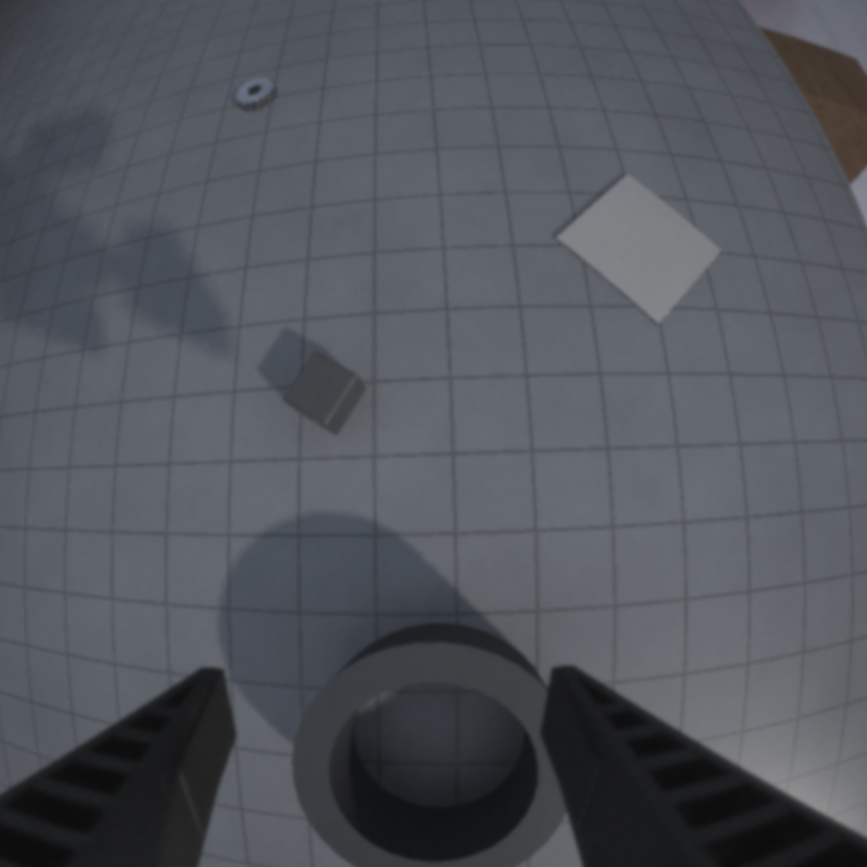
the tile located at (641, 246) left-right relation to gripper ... Right
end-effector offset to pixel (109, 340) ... Left 16 cm, then up 8 cm, then forward 20 cm
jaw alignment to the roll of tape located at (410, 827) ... Right 1 cm, then down 12 cm
